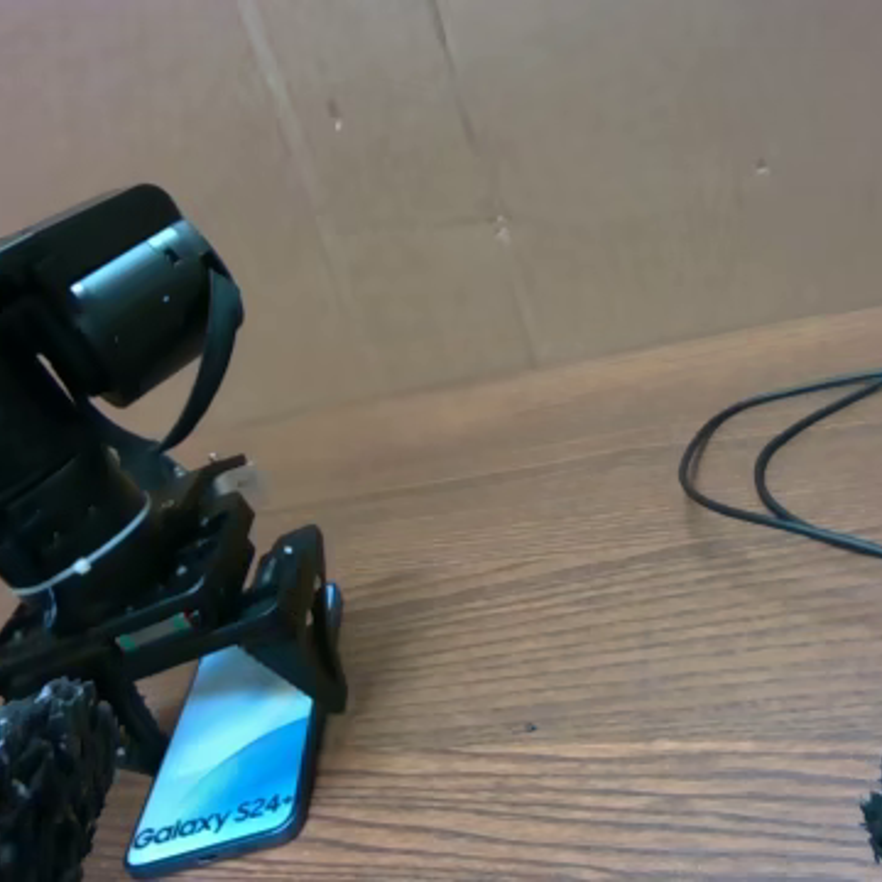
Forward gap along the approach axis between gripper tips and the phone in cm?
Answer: about 16.0cm
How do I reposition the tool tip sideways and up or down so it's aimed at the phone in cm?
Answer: 11.5cm left; 20.2cm down
